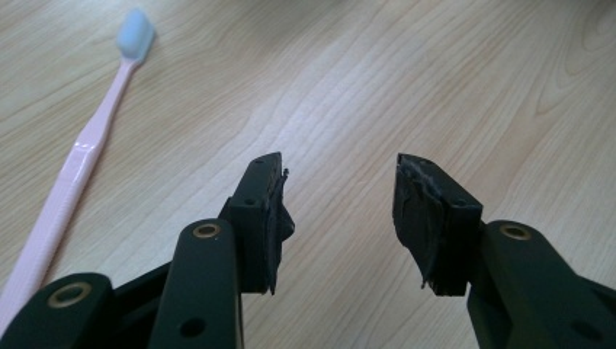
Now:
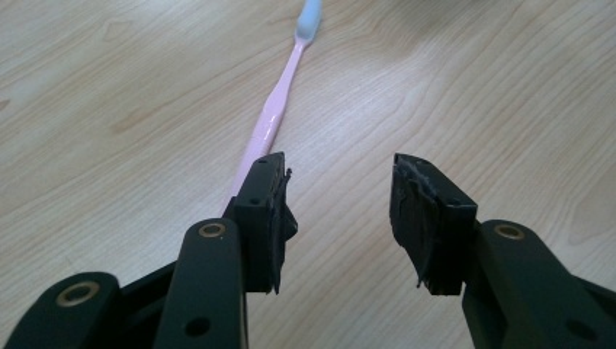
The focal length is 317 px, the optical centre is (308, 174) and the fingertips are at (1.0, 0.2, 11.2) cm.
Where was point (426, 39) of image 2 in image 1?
[277, 50]
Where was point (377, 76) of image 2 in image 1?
[218, 95]
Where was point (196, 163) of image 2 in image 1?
out of view
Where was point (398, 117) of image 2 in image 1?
[242, 138]
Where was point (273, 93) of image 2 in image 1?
[89, 125]
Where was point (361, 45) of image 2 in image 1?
[202, 61]
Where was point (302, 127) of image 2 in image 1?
[128, 160]
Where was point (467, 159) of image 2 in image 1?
[320, 179]
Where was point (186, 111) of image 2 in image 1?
out of view
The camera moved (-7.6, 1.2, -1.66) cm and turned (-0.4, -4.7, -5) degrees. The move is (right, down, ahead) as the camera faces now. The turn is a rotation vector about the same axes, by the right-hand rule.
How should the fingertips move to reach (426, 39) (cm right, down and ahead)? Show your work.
Match in image 1: (277, 50)
Lens distortion: small
With the camera's turn undone = (277, 50) rotated by (0.4, 4.7, 5) degrees = (314, 47)
Parallax in x = 314 - 426 = -112 px
Pixels from centre = 314 - 308 = 6 px
Depth = (focal length * move right - pixels from centre * move ahead) / parallax = (317 * (-7.6) - 6 * (-1.66)) / (-112) = (-2409.2 - (-9.96)) / (-112) = -2399.24 / (-112) = 21.4 cm
Right of the camera: about 8.1 cm
Down from the camera: about -9.2 cm
From the fingertips = (right, down, depth) - fingertips = (8.1, -9.2, 21.4) - (1.0, 0.2, 11.2) = (7.1, -9.4, 10.2) cm
Between the fingers? no
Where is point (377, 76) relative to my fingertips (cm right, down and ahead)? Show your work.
Match in image 1: (218, 95)
Lens distortion: small
With the camera's turn undone = (218, 95) rotated by (0.4, 4.7, 5) degrees = (252, 88)
Parallax in x = 252 - 377 = -125 px
Pixels from centre = 252 - 308 = -56 px
Depth = (focal length * move right - pixels from centre * move ahead) / parallax = (317 * (-7.6) - (-56) * (-1.66)) / (-125) = (-2409.2 - 92.96) / (-125) = -2502.16 / (-125) = 20.0 cm
Right of the camera = (x - centre x) * depth / focal length = (377 - 308) * 20.0 / 317 = 4.4 cm
Down from the camera = (y - centre y) * depth / focal length = (76 - 174) * 20.0 / 317 = -6.2 cm
From the fingertips = (right, down, depth) - fingertips = (4.4, -6.2, 20.0) - (1.0, 0.2, 11.2) = (3.4, -6.4, 8.8) cm
Between the fingers? no
